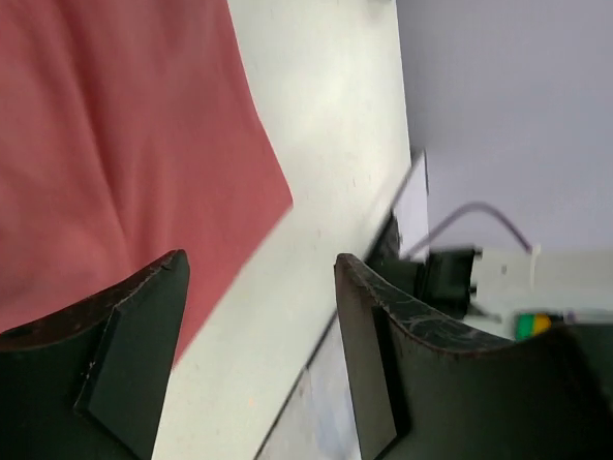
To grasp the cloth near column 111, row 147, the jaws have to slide left.
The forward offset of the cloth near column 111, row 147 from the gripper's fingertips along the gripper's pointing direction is 2.7in.
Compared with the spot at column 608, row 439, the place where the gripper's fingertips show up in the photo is higher.
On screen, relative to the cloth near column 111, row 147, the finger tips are lower.
